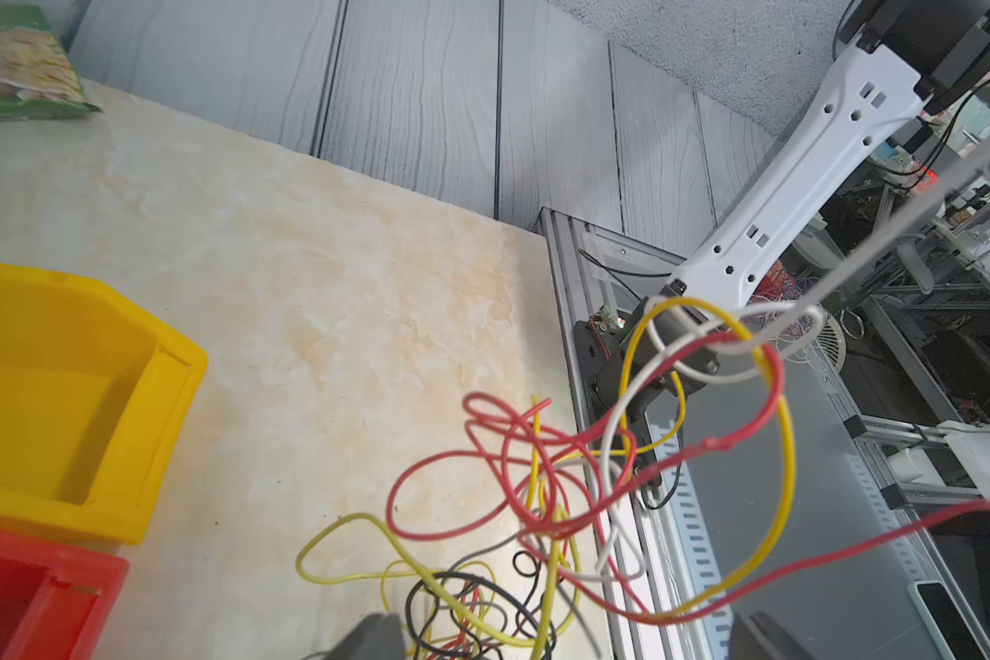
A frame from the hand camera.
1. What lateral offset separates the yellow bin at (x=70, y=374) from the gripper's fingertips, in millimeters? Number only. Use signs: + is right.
-290
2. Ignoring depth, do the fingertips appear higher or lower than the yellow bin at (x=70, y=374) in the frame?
lower
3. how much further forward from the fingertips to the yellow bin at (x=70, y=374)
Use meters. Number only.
0.164
